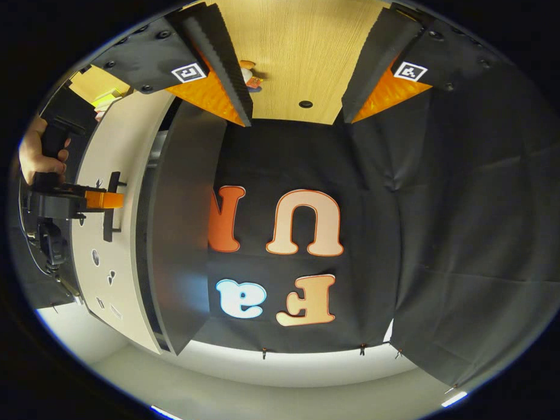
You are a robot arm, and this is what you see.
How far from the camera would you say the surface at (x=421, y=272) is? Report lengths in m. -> 0.598m
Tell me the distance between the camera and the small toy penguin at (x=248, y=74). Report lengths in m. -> 0.447m
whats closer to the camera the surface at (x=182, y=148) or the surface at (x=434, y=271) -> the surface at (x=182, y=148)
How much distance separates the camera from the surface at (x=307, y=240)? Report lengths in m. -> 0.811m
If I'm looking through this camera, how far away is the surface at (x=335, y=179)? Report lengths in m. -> 0.839m
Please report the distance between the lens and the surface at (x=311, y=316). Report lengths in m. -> 0.801m
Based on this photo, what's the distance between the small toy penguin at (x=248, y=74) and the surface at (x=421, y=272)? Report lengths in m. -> 1.027m
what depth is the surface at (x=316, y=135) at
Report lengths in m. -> 0.849m
